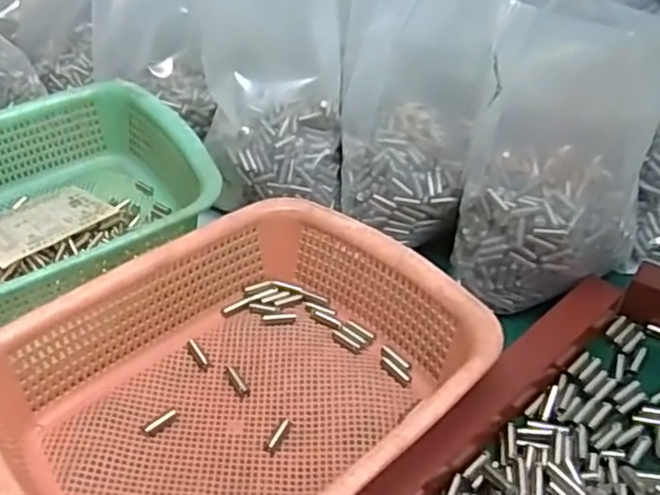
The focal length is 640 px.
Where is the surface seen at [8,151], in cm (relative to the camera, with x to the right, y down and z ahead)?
(-30.3, -9.1, 57.0)

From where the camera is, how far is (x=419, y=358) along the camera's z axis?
45.5cm

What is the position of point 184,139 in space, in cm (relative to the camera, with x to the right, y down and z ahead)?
(-12.4, -9.0, 52.8)

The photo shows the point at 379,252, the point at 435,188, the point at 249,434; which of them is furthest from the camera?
the point at 435,188

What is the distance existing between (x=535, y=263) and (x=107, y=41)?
1.391ft

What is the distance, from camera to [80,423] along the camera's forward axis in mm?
409

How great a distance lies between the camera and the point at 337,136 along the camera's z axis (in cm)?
56.5

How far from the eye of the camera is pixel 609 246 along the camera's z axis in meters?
0.470

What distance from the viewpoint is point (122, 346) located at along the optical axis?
0.443 m

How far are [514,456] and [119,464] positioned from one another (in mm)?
246

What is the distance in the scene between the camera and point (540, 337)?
44.5cm

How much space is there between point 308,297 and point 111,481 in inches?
8.00

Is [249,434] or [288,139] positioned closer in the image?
[249,434]

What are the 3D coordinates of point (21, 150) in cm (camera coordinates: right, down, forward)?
(-29.3, -9.2, 57.6)

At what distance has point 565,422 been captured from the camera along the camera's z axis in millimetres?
429

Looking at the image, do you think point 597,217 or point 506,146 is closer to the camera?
point 597,217

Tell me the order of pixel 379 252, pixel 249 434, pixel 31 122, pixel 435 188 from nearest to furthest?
pixel 249 434
pixel 379 252
pixel 435 188
pixel 31 122

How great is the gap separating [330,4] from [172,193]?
0.678 feet

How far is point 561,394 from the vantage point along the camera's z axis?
1.454 ft

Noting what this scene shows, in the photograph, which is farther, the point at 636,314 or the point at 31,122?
the point at 31,122

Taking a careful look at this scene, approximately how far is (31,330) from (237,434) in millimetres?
151

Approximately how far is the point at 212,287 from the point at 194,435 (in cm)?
11.8

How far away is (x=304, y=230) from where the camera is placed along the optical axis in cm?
49.8
